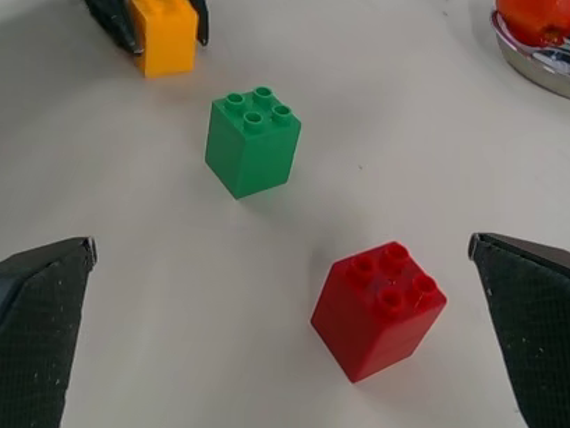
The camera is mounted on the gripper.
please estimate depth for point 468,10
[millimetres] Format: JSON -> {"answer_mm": 489}
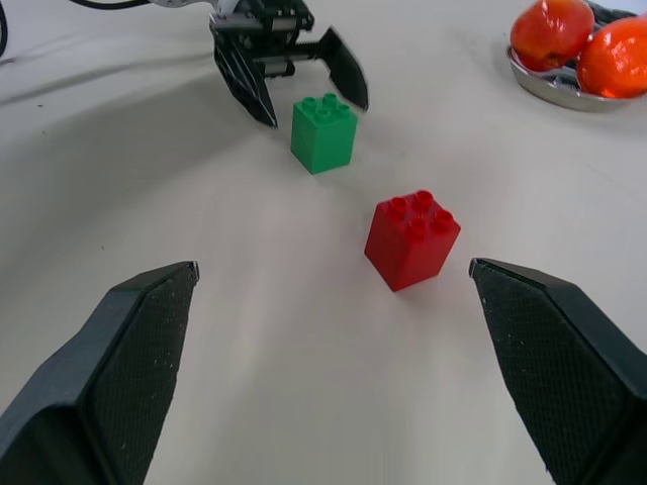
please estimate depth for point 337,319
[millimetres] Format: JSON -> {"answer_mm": 202}
